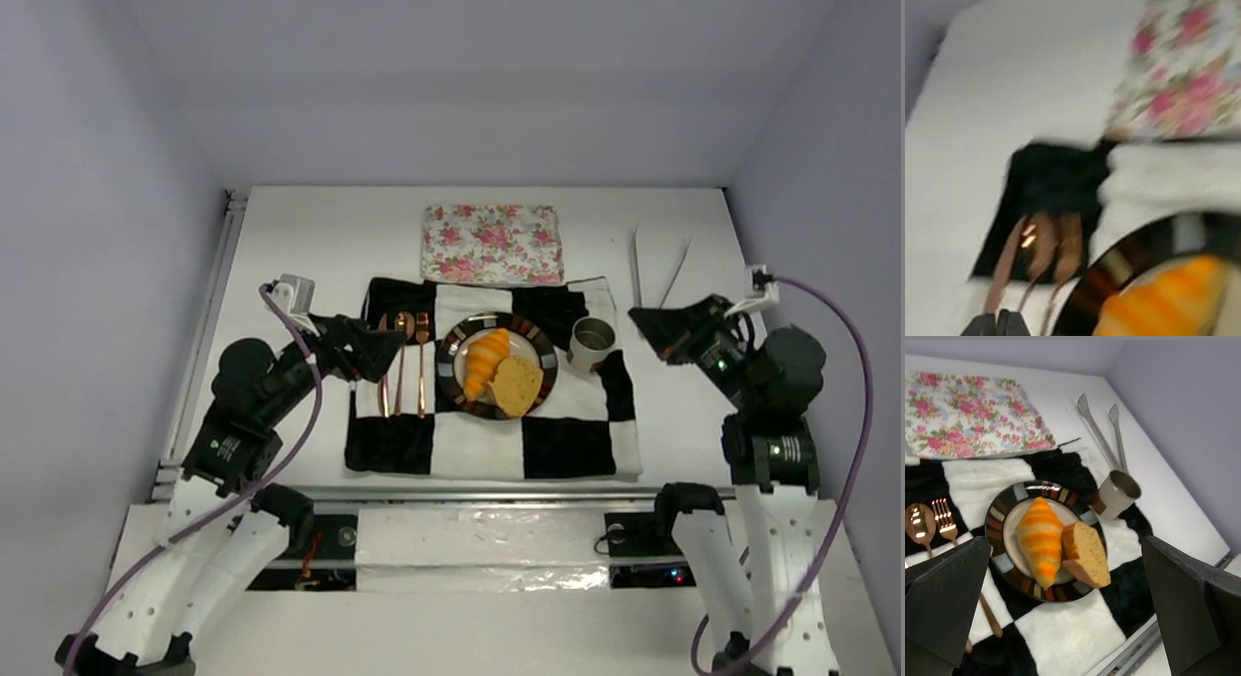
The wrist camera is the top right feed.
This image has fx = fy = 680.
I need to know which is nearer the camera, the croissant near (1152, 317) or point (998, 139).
The croissant near (1152, 317), by the look of it.
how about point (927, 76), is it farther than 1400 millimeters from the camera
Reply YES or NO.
NO.
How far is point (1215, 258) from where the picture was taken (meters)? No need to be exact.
Depth: 0.48 meters.
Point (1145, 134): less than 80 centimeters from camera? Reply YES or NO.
YES.
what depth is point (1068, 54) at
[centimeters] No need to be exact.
Approximately 77 centimeters.
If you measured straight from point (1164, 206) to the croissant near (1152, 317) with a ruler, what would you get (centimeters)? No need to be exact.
Best guess: 12 centimeters.
